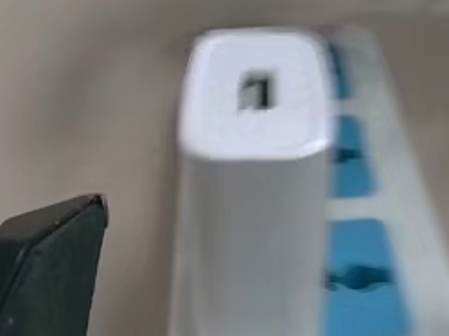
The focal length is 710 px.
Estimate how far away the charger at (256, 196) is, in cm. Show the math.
True span ≈ 2.4 cm
Edges: (183, 195), (328, 197)
Span in pixels = √((328 − 183)² + (197 − 195)²) = 145 px
Distance = focal length × true span / span in pixels = 710 × 2.4 / 145 = 11.8 cm
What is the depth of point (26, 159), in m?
0.23
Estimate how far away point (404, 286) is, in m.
0.15
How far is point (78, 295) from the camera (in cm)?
9.0
